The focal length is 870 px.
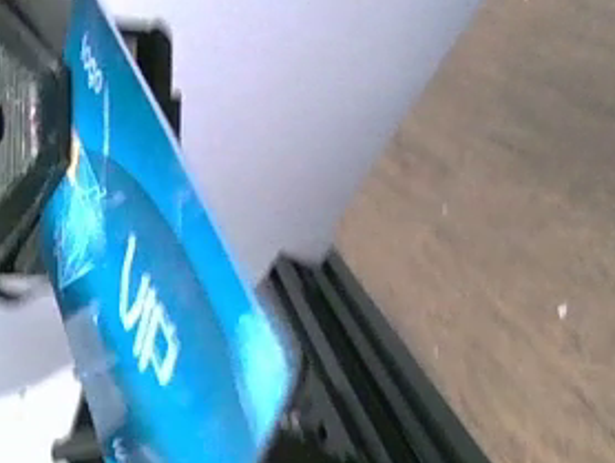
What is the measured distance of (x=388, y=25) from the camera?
2.251 feet

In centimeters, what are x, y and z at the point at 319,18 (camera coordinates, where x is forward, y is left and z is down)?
(67.3, -0.7, -15.8)

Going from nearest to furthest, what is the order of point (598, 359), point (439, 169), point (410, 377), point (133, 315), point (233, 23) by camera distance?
point (133, 315) < point (598, 359) < point (410, 377) < point (439, 169) < point (233, 23)

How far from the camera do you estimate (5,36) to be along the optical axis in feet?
0.503

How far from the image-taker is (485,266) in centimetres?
46.0

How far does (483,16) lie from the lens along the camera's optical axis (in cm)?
61.5

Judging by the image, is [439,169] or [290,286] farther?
[290,286]

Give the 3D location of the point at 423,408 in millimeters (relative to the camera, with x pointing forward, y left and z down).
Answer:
(443, -58, 91)

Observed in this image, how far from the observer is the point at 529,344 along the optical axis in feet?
1.306

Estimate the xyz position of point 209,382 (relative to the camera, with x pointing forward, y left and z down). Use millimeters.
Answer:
(88, 10, 16)

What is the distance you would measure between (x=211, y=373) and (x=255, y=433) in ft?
0.035

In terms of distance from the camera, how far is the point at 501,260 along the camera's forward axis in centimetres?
45.2

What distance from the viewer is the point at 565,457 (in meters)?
0.345

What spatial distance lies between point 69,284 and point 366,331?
1.359ft

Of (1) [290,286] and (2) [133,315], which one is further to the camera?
(1) [290,286]

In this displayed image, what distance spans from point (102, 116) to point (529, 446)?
290 millimetres

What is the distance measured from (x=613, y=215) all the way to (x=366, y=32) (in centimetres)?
33.4

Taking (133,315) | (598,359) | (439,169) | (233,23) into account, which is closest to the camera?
(133,315)

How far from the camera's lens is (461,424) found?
411mm

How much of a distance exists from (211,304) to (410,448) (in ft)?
1.226

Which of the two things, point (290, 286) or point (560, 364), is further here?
point (290, 286)

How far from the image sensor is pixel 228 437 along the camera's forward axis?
0.083 meters

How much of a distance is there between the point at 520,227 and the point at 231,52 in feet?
0.991
